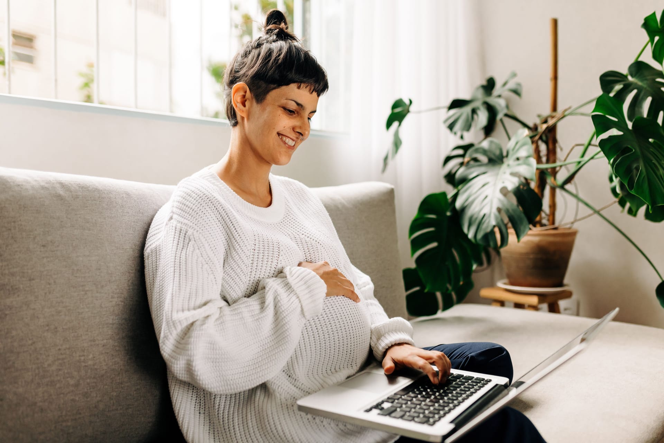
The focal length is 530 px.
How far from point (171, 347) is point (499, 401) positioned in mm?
480

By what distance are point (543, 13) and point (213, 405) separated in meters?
2.39

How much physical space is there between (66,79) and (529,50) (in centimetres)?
207

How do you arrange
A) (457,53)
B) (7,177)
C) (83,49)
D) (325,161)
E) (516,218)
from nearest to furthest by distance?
1. (7,177)
2. (83,49)
3. (516,218)
4. (325,161)
5. (457,53)

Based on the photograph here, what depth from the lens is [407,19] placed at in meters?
2.31

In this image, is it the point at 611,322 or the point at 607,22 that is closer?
the point at 611,322

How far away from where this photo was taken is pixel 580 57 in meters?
2.39

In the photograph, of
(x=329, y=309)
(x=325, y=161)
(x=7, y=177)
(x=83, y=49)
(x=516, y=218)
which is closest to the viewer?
(x=7, y=177)

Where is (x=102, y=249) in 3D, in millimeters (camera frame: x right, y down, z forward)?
(-392, 48, 898)

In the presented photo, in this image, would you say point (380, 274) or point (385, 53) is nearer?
point (380, 274)

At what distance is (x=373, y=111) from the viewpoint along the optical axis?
2.23 metres

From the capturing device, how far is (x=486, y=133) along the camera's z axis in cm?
242

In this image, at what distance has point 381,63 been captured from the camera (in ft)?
7.20

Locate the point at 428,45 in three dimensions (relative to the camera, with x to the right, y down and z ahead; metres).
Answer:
(0.44, -0.80, 2.38)

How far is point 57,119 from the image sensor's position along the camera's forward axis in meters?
1.27

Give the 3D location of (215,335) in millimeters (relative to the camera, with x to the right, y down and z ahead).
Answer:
(-177, 173, 798)

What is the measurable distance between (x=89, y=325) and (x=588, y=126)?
2254 mm

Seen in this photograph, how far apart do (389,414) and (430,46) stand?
1985 mm

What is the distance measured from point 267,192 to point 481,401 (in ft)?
1.94

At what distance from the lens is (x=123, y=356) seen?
2.91 ft

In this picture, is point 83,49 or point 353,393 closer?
point 353,393

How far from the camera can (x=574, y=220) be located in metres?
2.33

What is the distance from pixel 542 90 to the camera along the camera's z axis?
2.52 m
